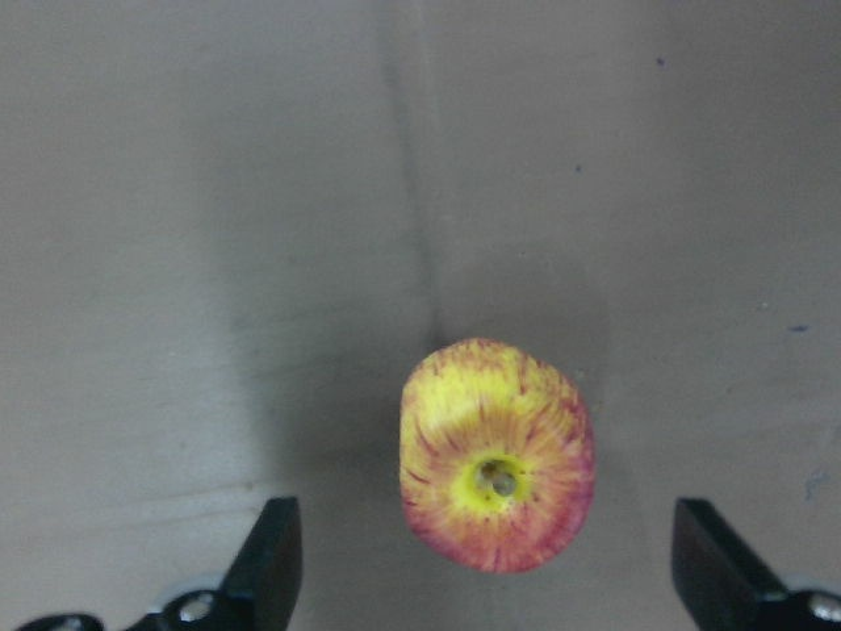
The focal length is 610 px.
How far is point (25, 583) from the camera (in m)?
0.250
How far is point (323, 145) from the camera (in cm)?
23.0
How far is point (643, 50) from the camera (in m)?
0.222
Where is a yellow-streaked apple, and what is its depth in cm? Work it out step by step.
Position in the image: (497, 466)
Opposite edges: (497, 341), (497, 572)
Span in pixels = 572 − 341 = 231 px
Actual span ≈ 6.9 cm
Distance = focal length × actual span ÷ span in pixels = 610 × 6.9 ÷ 231 = 18.2 cm
